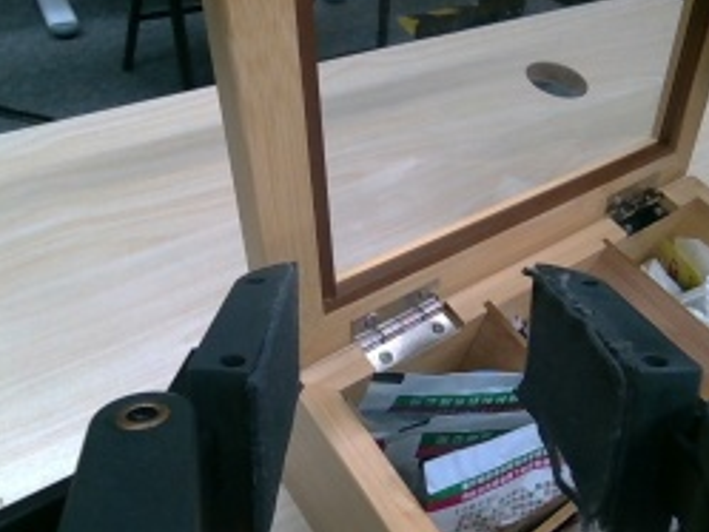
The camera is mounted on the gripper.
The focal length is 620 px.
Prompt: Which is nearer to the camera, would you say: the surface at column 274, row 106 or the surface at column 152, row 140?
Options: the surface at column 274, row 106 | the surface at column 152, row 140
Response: the surface at column 274, row 106

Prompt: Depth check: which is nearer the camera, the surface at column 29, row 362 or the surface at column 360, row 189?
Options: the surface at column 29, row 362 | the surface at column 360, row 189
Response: the surface at column 360, row 189

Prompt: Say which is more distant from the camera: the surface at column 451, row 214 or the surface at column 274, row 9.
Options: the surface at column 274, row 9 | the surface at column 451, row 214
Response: the surface at column 451, row 214

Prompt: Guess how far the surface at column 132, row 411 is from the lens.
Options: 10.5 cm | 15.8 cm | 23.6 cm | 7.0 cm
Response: 7.0 cm

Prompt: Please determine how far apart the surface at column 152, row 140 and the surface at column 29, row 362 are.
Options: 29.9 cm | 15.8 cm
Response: 15.8 cm

